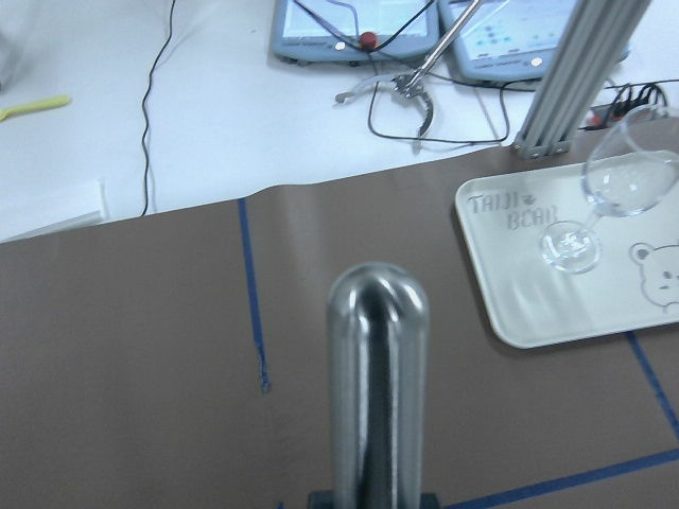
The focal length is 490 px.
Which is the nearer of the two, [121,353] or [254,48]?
[121,353]

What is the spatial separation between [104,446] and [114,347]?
10.5 centimetres

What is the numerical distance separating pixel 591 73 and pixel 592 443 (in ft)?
1.261

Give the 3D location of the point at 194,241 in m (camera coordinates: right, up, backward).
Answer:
(-0.179, 0.020, -0.607)

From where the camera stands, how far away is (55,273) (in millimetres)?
593

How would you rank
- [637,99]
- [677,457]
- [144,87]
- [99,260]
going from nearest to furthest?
[677,457], [99,260], [637,99], [144,87]

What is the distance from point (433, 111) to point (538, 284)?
0.387m

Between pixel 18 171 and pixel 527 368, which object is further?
pixel 18 171

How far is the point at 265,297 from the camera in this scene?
0.569m

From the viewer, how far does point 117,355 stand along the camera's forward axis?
1.778 ft

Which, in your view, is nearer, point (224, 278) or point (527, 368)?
point (527, 368)

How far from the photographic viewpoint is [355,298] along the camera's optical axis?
3.99 inches

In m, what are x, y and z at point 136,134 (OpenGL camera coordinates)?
(-0.340, 0.206, -0.825)

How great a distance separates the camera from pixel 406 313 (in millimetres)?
101

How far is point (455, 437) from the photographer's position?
49.1cm

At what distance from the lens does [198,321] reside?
0.558m

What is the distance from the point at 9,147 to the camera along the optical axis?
81.7cm

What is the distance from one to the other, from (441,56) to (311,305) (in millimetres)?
572

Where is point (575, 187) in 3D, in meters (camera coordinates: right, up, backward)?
(0.298, 0.089, -0.623)

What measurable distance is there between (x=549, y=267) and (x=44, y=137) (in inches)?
31.92

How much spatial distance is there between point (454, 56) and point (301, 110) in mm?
288

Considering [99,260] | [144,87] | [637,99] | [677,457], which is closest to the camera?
[677,457]

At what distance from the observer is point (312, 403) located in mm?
510
